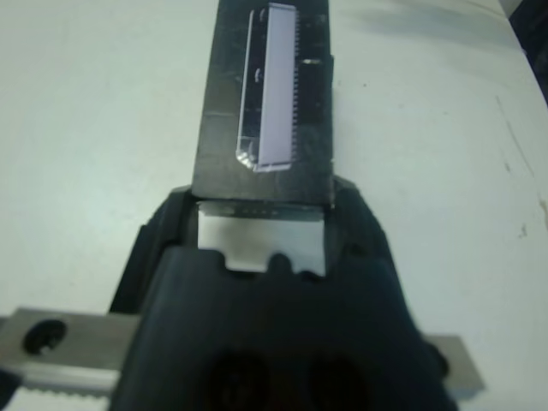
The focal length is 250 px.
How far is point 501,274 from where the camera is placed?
14.1cm

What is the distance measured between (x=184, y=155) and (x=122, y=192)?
4.1 centimetres

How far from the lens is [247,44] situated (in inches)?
4.32

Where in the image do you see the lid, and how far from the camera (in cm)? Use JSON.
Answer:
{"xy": [265, 102], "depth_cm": 10.1}

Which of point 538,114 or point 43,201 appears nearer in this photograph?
point 43,201

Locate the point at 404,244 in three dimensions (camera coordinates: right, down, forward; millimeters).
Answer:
(83, 22, 145)

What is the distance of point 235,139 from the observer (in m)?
0.10

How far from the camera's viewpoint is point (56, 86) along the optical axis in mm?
175

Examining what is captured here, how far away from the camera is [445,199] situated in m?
0.16

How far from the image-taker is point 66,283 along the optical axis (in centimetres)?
12.1

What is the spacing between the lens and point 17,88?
17.2 cm

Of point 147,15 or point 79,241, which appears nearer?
point 79,241

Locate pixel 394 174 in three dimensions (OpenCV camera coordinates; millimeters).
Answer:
(88, -21, 165)

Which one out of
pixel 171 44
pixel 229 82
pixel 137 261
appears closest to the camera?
pixel 137 261

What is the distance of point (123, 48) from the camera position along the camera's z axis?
0.642ft

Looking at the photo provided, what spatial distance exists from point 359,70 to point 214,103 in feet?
0.52

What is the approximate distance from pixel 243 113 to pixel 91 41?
0.604 ft

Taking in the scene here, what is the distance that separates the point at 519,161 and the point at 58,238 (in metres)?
0.30
